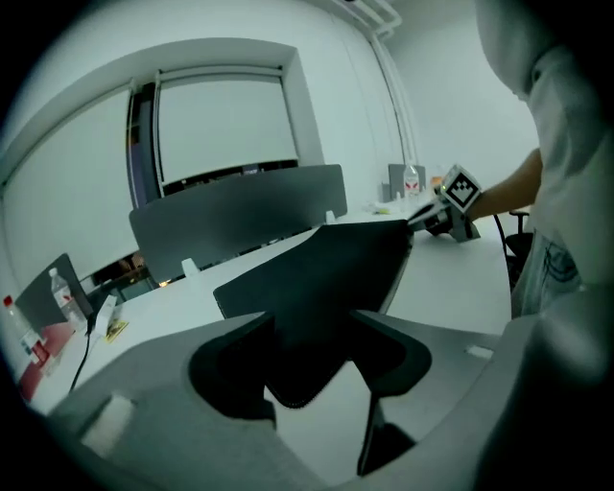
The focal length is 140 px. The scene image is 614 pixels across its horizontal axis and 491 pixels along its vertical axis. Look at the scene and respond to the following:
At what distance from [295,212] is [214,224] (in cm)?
27.2

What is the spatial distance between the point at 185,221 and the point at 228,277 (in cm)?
21.1

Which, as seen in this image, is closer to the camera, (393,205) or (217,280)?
(217,280)

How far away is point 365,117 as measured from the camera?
74.4 centimetres

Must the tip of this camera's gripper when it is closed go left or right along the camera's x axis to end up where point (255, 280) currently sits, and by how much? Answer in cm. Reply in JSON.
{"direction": "left", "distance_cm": 11.8}

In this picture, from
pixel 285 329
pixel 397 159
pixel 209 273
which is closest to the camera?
pixel 285 329

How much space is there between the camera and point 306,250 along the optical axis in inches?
14.98

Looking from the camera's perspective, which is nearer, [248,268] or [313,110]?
[248,268]

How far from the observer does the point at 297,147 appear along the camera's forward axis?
2.386 ft

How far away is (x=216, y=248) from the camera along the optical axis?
0.404 meters

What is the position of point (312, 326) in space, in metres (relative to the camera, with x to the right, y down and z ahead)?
(0.006, 0.104, 0.166)

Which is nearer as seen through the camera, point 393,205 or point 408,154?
point 393,205

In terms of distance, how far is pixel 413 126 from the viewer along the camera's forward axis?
39.32 inches

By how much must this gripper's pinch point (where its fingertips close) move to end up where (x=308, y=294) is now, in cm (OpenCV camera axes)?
(-0.7, 2.8, 11.2)

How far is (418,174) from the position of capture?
3.259ft

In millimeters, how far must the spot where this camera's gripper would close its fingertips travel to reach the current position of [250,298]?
176

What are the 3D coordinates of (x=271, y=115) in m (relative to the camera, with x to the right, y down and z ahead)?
(-0.191, -0.691, 0.620)

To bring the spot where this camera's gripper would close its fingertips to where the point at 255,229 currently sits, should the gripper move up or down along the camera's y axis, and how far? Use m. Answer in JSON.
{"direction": "up", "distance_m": 0.099}

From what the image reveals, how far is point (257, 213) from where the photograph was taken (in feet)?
1.470

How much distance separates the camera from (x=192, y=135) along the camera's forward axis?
0.453m

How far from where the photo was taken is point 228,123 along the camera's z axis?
52.3cm

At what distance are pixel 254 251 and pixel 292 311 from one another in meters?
0.326

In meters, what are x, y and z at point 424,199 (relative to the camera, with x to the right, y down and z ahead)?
(0.775, -0.289, 0.787)

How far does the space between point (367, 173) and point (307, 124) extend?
464 mm

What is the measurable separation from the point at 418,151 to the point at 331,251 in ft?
5.160

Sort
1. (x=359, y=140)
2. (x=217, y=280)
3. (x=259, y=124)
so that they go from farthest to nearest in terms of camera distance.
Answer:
(x=359, y=140), (x=259, y=124), (x=217, y=280)

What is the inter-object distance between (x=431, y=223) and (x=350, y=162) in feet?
1.983
